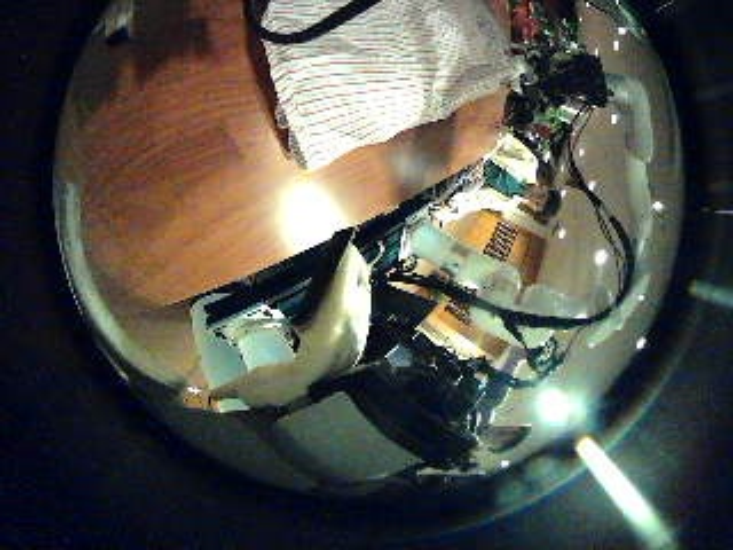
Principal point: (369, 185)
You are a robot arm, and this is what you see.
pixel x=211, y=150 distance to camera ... 0.089 m
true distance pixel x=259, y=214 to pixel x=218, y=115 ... 0.083 m
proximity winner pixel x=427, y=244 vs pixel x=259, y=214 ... Pixel x=259, y=214
